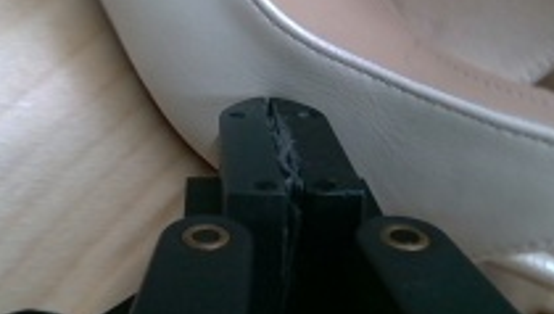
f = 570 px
**Question:** Are the camera and pixel x=534, y=225 separated by more than 7 cm?
[A] No [B] Yes
**Answer:** [B]

**Question:** distance pixel x=534, y=225 and pixel x=412, y=167
Measure in cm. No need to be exact.
**Answer:** 2 cm

**Question:** Guess how far pixel x=40, y=30 is from the lens.
[A] 11 cm [B] 3 cm [C] 5 cm [D] 23 cm
**Answer:** [A]

**Question:** Which is closer to where the photo was taken from, pixel x=452, y=294 or pixel x=534, y=217?
[A] pixel x=452, y=294 [B] pixel x=534, y=217
**Answer:** [A]

**Question:** For this image, determine the depth of pixel x=412, y=167.
[A] 19 cm [B] 39 cm [C] 9 cm [D] 5 cm
**Answer:** [C]

**Question:** Need depth of pixel x=98, y=291 from the camera.
[A] 10 cm [B] 5 cm
**Answer:** [A]

